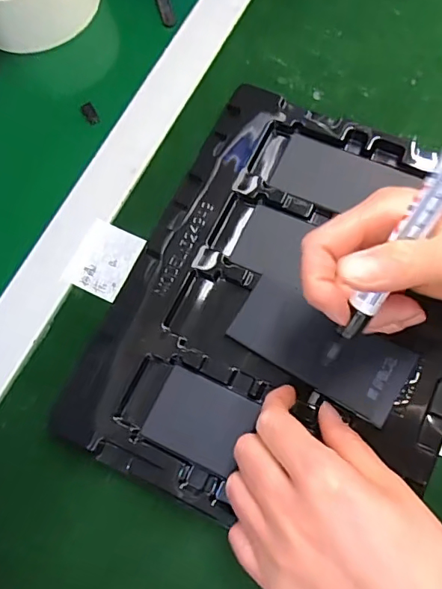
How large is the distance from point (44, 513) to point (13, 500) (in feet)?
0.069

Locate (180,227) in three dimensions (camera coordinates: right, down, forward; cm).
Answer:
(-2.7, -4.5, 33.8)

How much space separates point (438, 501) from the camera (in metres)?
0.283

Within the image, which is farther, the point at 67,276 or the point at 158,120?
the point at 158,120

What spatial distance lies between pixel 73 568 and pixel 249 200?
0.251 m

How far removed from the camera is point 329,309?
9.14 inches

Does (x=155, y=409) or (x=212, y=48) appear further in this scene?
(x=212, y=48)

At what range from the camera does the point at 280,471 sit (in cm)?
24.0

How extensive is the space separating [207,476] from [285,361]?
0.082 metres

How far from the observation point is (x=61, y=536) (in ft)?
0.984

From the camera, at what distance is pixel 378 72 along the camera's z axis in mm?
377

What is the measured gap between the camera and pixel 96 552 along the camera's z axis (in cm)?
29.6

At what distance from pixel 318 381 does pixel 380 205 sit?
0.114 m

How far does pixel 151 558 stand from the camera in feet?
0.966

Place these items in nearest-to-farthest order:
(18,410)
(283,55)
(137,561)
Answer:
1. (137,561)
2. (18,410)
3. (283,55)

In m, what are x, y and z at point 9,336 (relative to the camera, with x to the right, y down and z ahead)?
(-0.143, 0.029, 0.347)

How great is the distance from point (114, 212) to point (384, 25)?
0.264 meters

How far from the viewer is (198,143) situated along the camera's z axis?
1.252ft

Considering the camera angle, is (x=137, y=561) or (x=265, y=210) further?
(x=265, y=210)

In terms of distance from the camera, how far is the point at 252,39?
396 mm

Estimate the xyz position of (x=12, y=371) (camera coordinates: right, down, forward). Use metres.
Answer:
(-0.137, 0.051, 0.338)

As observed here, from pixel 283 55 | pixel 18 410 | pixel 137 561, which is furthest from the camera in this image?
pixel 283 55

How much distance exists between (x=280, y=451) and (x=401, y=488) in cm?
6.2
